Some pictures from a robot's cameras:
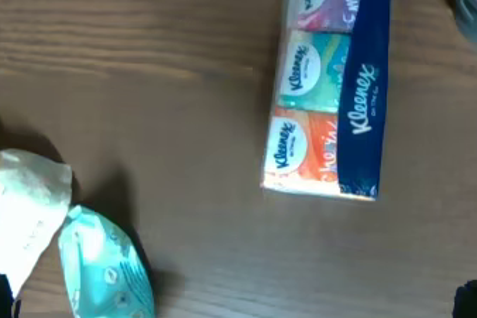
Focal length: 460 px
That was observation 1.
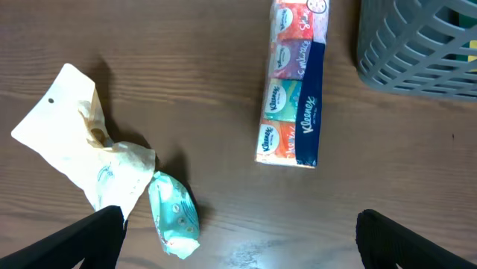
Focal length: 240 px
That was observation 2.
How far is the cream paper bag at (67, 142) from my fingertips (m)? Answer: 0.367m.
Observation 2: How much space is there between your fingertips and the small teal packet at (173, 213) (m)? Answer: 0.242m.
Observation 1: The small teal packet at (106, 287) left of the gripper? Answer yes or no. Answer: Yes.
